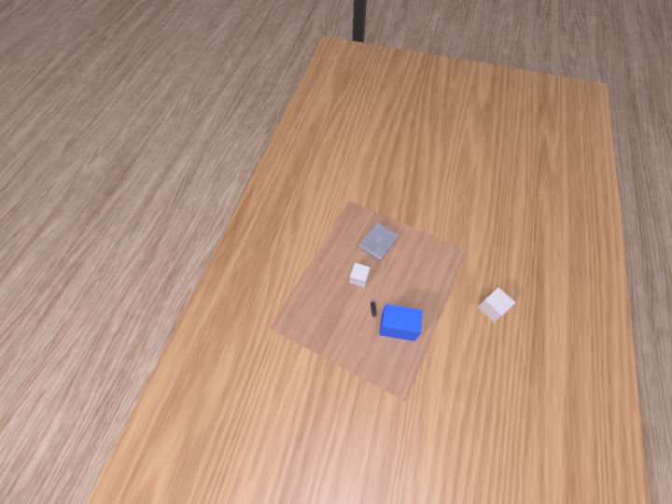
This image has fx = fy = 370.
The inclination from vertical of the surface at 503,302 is 90 degrees.
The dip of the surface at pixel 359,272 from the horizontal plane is 0 degrees.
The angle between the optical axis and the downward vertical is 28 degrees.
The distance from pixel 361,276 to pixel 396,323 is 5 in.
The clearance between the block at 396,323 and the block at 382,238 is 5 in.
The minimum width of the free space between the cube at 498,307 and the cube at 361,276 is 9 in.
